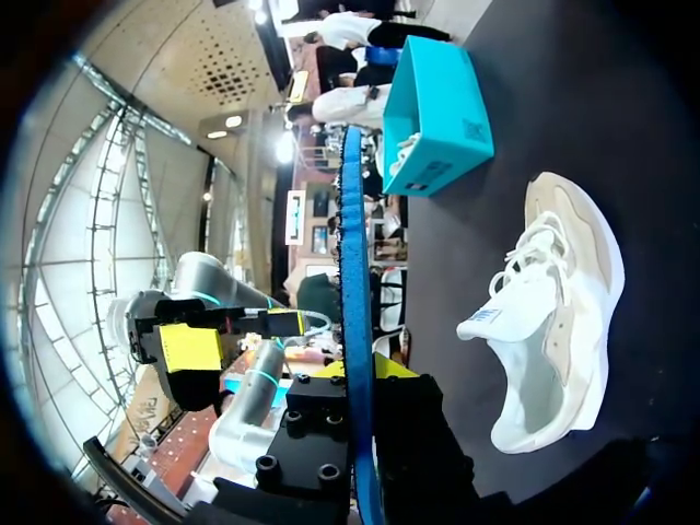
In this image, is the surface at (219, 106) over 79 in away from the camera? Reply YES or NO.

YES

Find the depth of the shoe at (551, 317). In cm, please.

12.4 cm

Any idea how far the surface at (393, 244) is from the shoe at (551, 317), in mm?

2643 mm

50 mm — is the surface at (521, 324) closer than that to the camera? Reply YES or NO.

NO

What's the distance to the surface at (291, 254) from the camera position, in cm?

592.9 cm

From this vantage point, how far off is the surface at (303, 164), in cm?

532.3 cm

